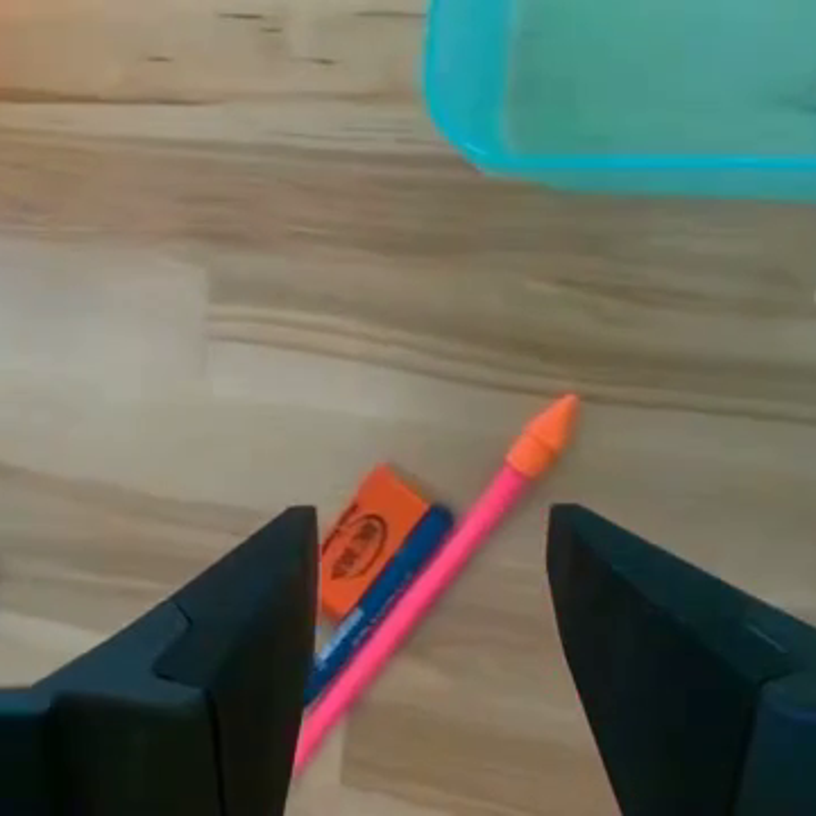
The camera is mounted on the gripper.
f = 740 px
does the red-orange eraser at pixel <359, 540> fall within 20 centimetres of gripper tips
Answer yes or no.
yes
Measured only along the gripper's pointing direction, how far away from the fingertips is the salmon-pink stick at pixel <431, 576>?
9 centimetres
To point my fingers straight at the salmon-pink stick at pixel <431, 576>, up or down in my image?
down
